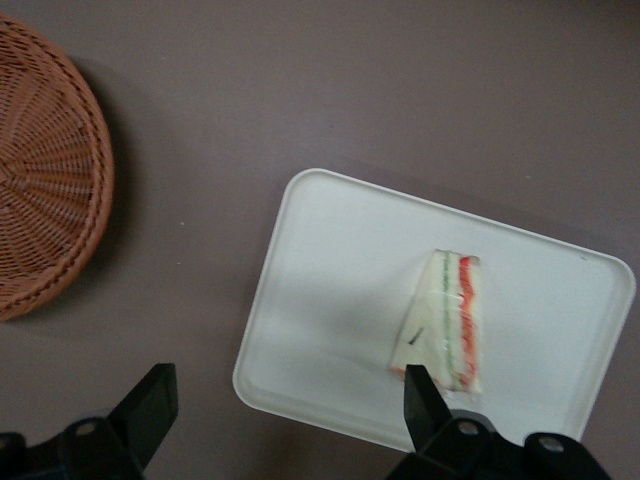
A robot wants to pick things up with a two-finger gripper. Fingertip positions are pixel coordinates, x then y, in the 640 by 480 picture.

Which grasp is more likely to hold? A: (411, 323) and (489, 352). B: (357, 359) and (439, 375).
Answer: A

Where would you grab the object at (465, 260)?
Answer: [[410, 329], [487, 331]]

